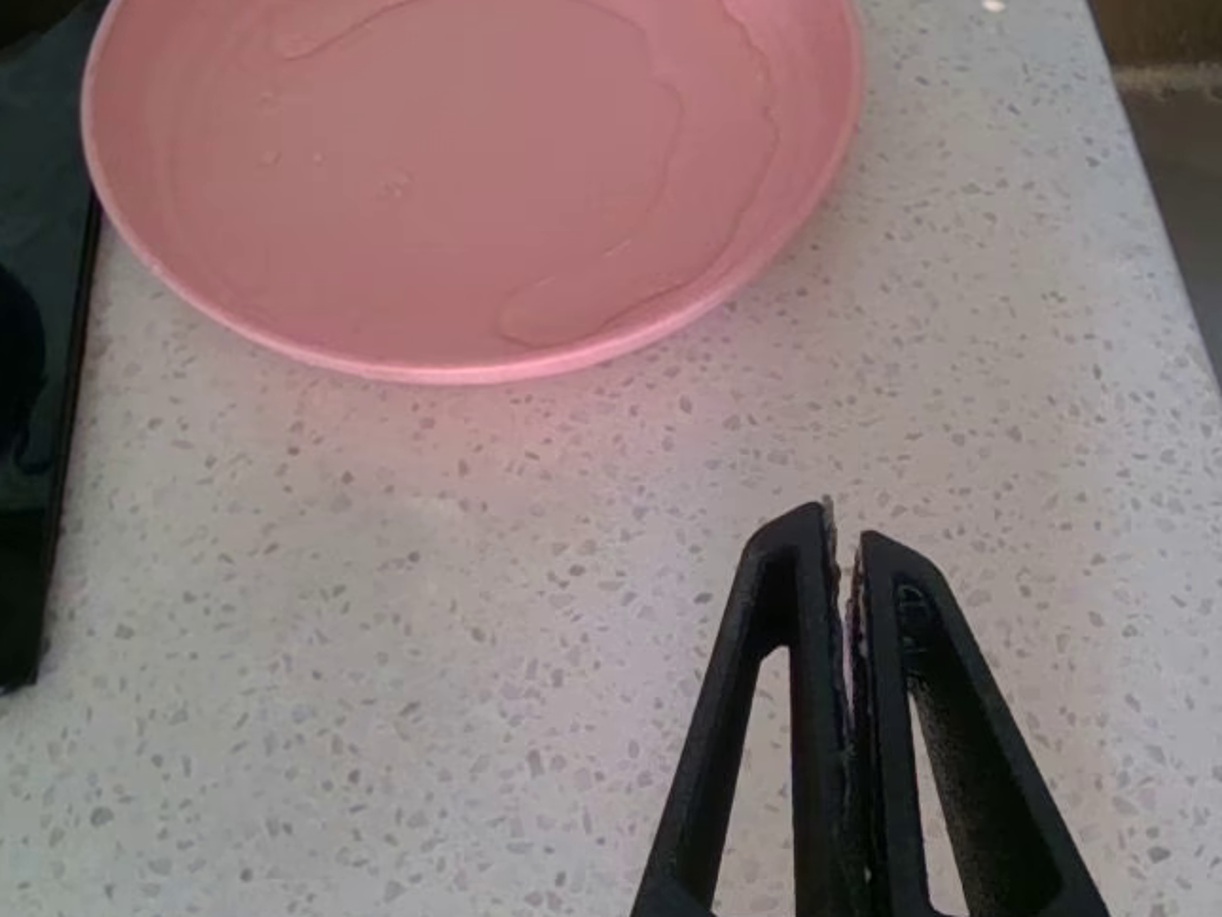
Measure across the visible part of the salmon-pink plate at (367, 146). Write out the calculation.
Physical span ≈ 19.6 cm
Opposite edges: (84, 146), (847, 146)
Span in the image = 847 − 84 = 763 px
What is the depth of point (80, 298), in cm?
32.7
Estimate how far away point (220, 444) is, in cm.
31.2
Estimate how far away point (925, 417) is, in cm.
31.7
